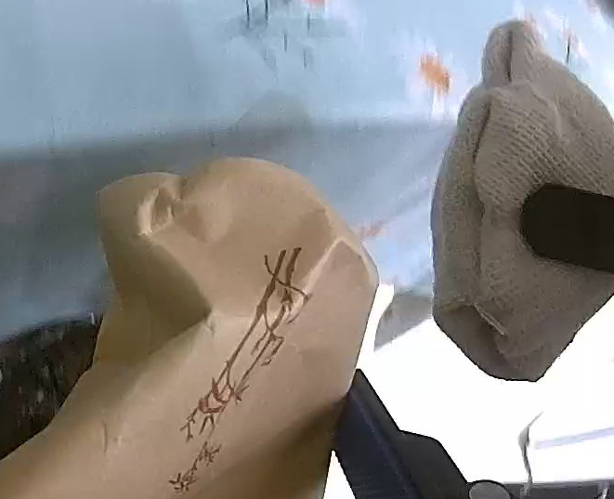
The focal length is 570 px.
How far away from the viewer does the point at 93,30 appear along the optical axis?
167 mm

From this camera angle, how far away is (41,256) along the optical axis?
235mm

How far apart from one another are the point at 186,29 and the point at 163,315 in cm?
13.7

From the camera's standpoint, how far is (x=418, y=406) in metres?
1.36

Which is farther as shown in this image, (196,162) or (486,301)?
(196,162)

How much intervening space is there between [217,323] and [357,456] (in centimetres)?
4.3

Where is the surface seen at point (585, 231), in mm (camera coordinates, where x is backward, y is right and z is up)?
(-135, 72, 4)

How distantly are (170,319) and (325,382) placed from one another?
0.04 m

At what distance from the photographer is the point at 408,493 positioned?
0.277ft

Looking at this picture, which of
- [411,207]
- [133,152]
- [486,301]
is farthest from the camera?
[411,207]

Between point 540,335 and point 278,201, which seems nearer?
point 278,201

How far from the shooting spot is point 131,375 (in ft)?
0.25

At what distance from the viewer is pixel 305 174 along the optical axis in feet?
0.84

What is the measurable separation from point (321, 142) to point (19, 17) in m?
0.12

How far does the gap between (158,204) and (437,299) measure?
9.6 cm

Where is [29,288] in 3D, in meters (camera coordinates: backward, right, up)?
(-0.285, -0.150, -0.022)

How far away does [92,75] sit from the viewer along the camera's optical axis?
16.1 cm

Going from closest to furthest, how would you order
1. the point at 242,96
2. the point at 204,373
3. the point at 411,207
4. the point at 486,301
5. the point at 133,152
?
the point at 204,373
the point at 486,301
the point at 133,152
the point at 242,96
the point at 411,207

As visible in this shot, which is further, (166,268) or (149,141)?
(149,141)

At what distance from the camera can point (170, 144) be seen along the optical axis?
0.18 m

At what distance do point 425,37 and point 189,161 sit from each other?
156mm

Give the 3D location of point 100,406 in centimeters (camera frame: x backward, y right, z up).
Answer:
(-7.3, -2.7, -2.2)

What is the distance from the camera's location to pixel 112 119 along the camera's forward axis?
6.29 inches
